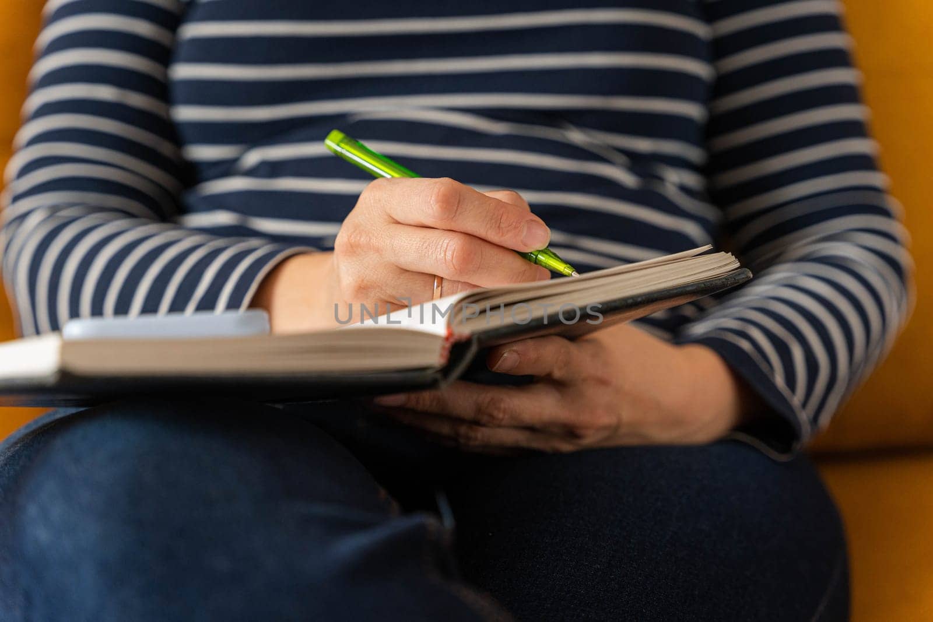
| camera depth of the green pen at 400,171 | 54.9 cm. |
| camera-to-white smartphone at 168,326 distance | 45.8 cm. |
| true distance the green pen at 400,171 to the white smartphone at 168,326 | 14.5 cm. |
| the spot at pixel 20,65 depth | 75.1 cm. |
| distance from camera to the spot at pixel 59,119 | 70.1 cm. |
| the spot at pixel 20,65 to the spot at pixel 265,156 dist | 19.1 cm. |
